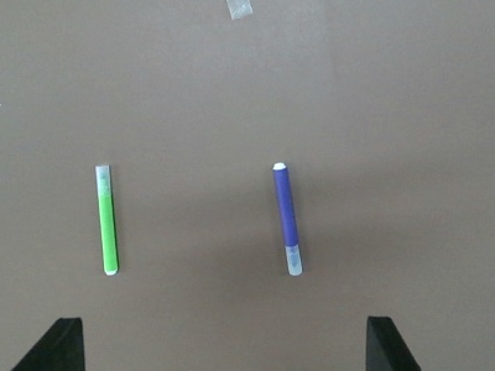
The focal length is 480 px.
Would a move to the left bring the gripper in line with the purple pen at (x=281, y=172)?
no

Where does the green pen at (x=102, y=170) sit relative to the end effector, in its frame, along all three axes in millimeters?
left 170 millimeters, up 1 millimeter, forward 396 millimeters

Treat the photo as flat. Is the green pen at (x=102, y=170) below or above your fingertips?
above

